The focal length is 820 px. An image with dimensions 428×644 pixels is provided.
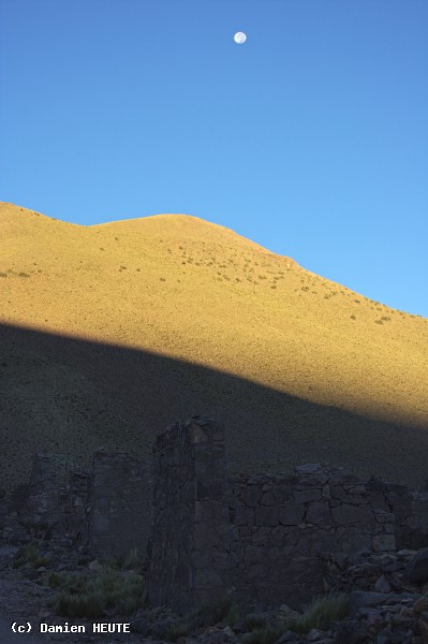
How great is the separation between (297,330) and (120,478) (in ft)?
147

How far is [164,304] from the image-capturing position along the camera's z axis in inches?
2473

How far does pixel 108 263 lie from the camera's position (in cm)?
7119

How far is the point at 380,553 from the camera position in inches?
432

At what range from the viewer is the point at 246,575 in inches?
436

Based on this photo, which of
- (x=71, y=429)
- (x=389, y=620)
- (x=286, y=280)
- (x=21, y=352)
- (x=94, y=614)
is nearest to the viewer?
(x=389, y=620)

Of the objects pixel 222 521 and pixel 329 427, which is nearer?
pixel 222 521

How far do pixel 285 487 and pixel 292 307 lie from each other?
5774 cm

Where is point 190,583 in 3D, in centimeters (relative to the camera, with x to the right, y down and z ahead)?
(-30, 336, 1056)

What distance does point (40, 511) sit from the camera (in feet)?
84.7

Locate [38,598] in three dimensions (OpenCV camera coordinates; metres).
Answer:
(-2.93, 4.60, 13.67)

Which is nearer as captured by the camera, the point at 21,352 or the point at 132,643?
the point at 132,643

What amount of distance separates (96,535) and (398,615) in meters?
11.9

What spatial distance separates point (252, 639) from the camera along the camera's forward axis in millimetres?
9086

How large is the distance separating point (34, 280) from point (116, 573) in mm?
50320

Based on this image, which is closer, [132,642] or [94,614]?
[132,642]

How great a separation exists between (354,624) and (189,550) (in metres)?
3.54

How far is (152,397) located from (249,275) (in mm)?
31863

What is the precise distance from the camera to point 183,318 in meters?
60.4

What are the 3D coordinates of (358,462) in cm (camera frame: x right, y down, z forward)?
(747, 723, 4238)

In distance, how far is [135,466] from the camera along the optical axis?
1883 centimetres

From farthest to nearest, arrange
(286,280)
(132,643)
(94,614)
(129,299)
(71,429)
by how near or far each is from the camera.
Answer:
(286,280) → (129,299) → (71,429) → (94,614) → (132,643)

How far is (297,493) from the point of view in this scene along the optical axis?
11492 mm
